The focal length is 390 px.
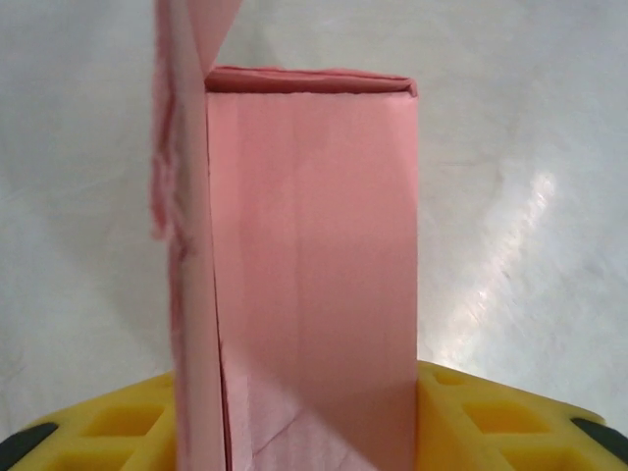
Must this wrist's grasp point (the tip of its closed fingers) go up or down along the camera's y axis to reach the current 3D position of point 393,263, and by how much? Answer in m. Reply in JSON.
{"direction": "up", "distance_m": 0.030}

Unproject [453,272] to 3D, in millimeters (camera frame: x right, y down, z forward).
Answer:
(68, 17, 180)

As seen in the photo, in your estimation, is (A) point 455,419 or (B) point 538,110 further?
(B) point 538,110

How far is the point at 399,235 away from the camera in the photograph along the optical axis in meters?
0.072

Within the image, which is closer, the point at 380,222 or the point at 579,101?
the point at 380,222

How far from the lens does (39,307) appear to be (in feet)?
0.569

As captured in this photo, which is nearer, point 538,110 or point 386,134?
point 386,134

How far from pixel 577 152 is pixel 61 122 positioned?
233 millimetres

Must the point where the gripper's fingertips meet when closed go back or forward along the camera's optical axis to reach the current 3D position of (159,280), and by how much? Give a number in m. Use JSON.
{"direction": "forward", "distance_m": 0.082}

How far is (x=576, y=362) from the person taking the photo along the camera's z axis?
7.33 inches

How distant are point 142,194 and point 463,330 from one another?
0.161 meters

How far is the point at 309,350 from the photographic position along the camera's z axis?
0.070 m

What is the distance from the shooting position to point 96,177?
0.169 meters

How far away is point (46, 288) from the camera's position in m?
0.173

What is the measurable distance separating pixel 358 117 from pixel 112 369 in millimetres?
169

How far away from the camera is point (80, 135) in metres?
0.168

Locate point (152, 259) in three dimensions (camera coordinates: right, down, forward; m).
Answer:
(-0.070, 0.010, 0.173)

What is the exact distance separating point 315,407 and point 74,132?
0.161 metres

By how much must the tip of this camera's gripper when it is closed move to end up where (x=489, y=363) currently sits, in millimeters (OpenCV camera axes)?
(86, 26, 92)

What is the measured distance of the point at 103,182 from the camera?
170 mm

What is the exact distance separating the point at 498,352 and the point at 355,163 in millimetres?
158

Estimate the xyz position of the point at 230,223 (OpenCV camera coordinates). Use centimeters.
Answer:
(-1.3, -0.2, 6.6)

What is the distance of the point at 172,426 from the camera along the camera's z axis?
0.208ft

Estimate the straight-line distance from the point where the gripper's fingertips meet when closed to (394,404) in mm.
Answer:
24

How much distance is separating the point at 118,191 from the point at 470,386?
0.158 metres
